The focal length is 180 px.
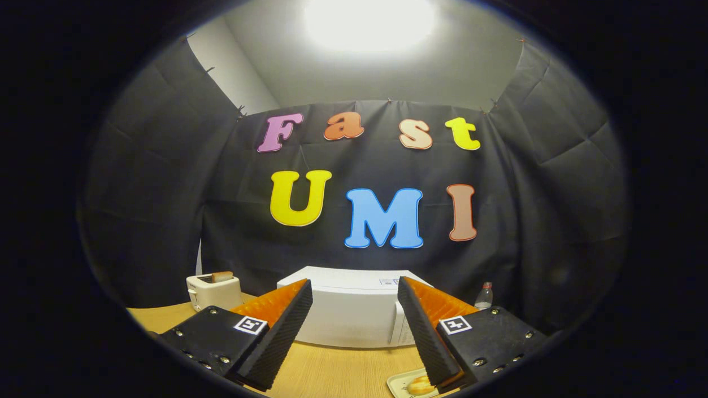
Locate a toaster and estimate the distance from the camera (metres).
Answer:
(213,291), 0.392 metres

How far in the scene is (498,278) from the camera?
569 mm

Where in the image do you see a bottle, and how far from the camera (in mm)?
[483,296], 386 mm

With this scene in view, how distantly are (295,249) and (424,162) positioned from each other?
30.45 inches

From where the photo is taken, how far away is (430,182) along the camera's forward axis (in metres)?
0.81

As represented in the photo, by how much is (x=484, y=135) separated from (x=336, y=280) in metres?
1.18

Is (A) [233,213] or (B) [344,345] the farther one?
(A) [233,213]

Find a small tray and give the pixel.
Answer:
(399,387)

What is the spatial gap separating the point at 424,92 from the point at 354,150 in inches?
64.33

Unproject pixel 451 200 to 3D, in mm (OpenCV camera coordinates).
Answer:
(443, 2, 765)

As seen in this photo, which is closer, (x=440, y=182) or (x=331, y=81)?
(x=440, y=182)

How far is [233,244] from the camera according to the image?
2.544 ft

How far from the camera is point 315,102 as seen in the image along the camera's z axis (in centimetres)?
109.7

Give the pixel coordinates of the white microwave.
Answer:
[352, 309]

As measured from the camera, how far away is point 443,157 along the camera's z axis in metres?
0.85

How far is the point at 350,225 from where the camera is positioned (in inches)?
30.55

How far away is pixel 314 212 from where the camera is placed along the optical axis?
811 millimetres

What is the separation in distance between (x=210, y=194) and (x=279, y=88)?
6.396 feet

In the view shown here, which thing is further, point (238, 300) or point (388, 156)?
point (388, 156)

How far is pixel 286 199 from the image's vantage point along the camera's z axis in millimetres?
842

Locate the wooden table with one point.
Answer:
[329, 374]

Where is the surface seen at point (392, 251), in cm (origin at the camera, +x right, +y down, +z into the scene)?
(15.5, 24.6, 72.0)
